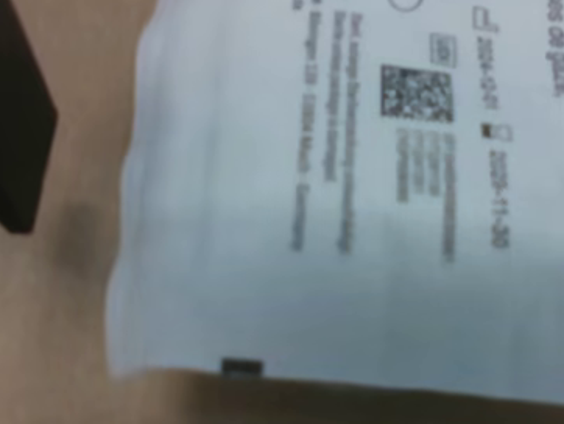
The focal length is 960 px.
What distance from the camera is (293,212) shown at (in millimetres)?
97

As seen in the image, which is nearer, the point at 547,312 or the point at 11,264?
the point at 547,312

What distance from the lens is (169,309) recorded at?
9.8 centimetres

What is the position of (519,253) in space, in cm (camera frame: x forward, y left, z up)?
(9.8, -2.5, -0.4)

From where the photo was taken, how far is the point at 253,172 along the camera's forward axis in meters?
0.100

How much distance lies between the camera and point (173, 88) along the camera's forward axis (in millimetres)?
109

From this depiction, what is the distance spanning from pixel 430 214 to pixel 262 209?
17mm

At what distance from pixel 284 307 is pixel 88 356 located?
0.035 m

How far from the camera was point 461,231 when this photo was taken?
0.321 ft

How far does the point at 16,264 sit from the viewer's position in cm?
12.4

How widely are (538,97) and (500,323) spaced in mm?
27

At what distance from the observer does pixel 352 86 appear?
0.104m

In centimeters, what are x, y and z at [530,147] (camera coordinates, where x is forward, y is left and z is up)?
(10.3, -2.7, 0.7)

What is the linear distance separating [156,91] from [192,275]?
2.4 cm

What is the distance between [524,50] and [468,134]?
1.5 centimetres

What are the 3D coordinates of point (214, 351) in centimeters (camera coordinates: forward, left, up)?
(9.5, 0.7, -1.4)

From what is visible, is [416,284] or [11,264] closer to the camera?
[416,284]

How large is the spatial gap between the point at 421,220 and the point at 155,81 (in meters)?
0.035

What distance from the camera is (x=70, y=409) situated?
0.116 metres

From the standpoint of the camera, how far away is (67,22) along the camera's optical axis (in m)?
0.143

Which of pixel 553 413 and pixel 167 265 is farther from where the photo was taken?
pixel 553 413
